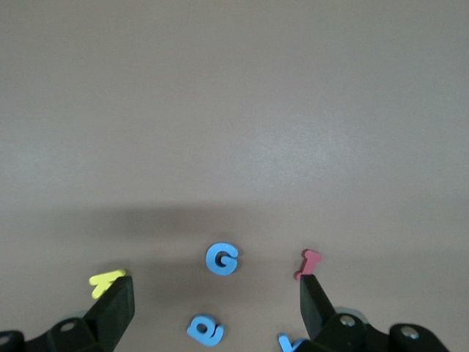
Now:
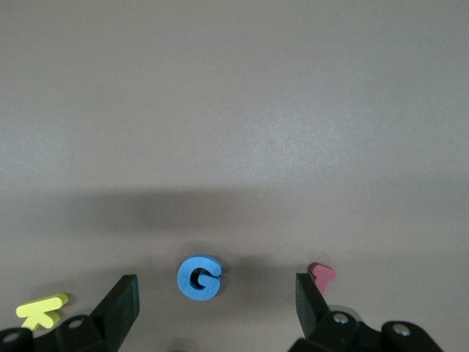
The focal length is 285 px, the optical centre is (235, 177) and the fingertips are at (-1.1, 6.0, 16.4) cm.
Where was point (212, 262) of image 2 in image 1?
[232, 247]
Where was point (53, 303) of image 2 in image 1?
[115, 275]
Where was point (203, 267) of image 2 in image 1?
[225, 250]
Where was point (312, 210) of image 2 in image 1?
[305, 211]
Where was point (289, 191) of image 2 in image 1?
[288, 196]
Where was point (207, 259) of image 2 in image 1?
[228, 245]
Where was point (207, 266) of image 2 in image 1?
[228, 250]
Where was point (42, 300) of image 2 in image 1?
[108, 272]
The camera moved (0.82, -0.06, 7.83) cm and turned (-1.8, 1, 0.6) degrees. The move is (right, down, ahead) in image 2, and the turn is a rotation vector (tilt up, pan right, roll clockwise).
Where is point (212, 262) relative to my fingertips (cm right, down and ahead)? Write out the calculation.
Same point in image 1: (232, 247)
Lens distortion: small
Corrected for the turn = (232, 247) rotated by (1.8, -1, -0.6) degrees = (228, 238)
Disparity in y = 238 - 262 = -24 px
Pixels from centre = 238 - 177 = 61 px
Depth = (focal length * move down - pixels from centre * move ahead) / disparity = (285 * (-0.06) - 61 * 7.83) / (-24) = (-17.1 - 477.63) / (-24) = -494.73 / (-24) = 20.6 cm
Right of the camera = (x - centre x) * depth / focal length = (212 - 235) * 20.6 / 285 = -1.7 cm
Down from the camera = (y - centre y) * depth / focal length = (262 - 177) * 20.6 / 285 = 6.1 cm
From the fingertips = (right, down, depth) - fingertips = (-1.7, 6.1, 20.6) - (-1.1, 6.0, 16.4) = (-0.6, 0.1, 4.2) cm
Would closing now pinch that exact spot? no
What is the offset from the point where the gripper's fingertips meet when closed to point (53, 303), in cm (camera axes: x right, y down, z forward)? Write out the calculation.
Same point in image 1: (115, 275)
Lens distortion: small
Corrected for the turn = (115, 275) rotated by (1.8, -1, -0.6) degrees = (111, 267)
Disparity in x = 111 - 53 = 58 px
Pixels from centre = 111 - 235 = -124 px
Depth = (focal length * move right - pixels from centre * move ahead) / disparity = (285 * 0.82 - (-124) * 7.83) / 58 = (233.7 - (-970.92)) / 58 = 1204.62 / 58 = 20.8 cm
Right of the camera ~ -13.5 cm
Down from the camera ~ 9.3 cm
From the fingertips = (right, down, depth) - fingertips = (-13.5, 9.3, 20.8) - (-1.1, 6.0, 16.4) = (-12.4, 3.3, 4.4) cm
Would closing now pinch that exact spot? no
